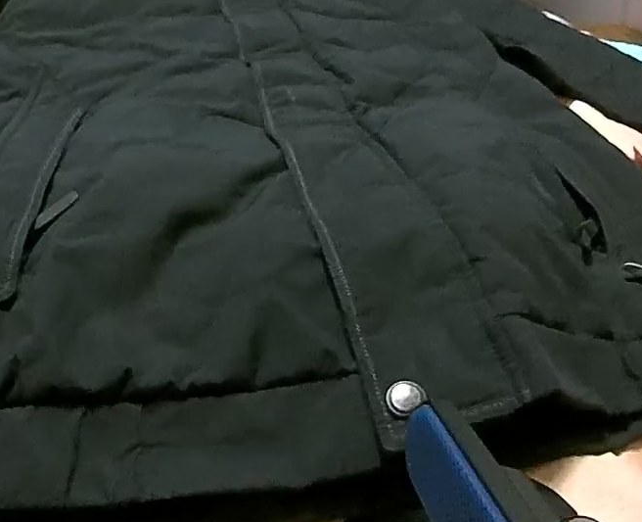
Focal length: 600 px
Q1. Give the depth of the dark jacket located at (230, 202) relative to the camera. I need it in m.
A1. Approx. 0.294 m

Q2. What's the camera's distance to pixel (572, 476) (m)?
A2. Approx. 0.232 m

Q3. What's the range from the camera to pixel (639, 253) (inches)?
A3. Approx. 13.4 in

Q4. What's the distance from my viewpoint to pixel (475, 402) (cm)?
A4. Approx. 22.5 cm

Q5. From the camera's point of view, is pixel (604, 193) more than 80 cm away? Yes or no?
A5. No

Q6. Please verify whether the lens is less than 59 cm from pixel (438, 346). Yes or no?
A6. Yes

